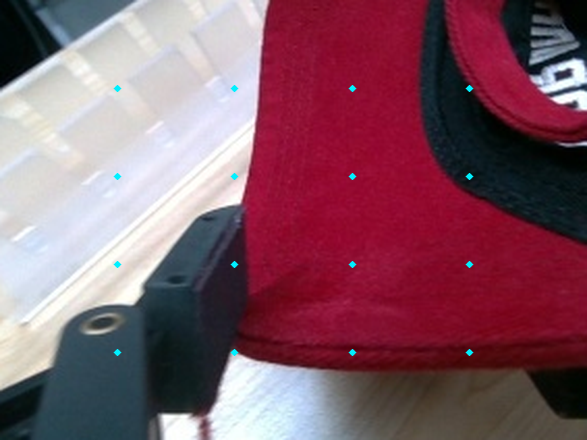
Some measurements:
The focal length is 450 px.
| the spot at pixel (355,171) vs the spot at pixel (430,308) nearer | spot at pixel (430,308) |
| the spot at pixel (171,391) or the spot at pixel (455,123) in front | spot at pixel (171,391) |
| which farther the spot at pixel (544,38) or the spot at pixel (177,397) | spot at pixel (544,38) |
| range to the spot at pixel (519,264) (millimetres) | 94 |
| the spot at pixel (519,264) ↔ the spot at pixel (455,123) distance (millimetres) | 83 |
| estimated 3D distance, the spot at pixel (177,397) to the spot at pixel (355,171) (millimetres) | 117 |
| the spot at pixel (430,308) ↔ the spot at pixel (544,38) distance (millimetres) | 143 |
